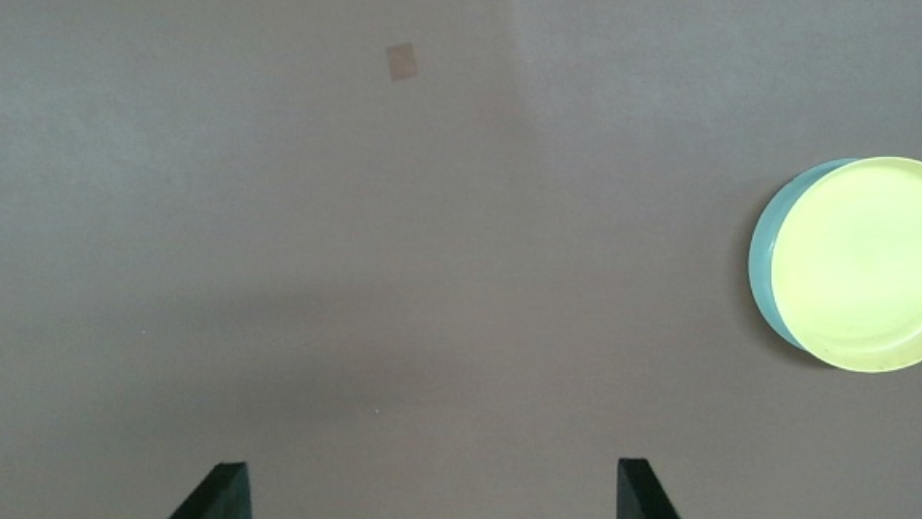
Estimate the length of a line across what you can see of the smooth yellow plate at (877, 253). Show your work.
Real span ≈ 18.7 cm
Edge pixels: (877, 157), (877, 370)
Apparent span = 370 - 157 = 213 px
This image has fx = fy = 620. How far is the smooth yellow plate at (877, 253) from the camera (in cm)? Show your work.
Distance from the camera = focal length · real span / apparent span = 620 · 18.7 / 213 = 54.4 cm
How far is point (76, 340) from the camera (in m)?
0.573
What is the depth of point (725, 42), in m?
0.536
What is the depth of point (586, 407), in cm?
57.4
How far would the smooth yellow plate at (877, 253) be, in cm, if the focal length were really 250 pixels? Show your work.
Distance from the camera = focal length · real span / apparent span = 250 · 18.7 / 213 = 21.9 cm
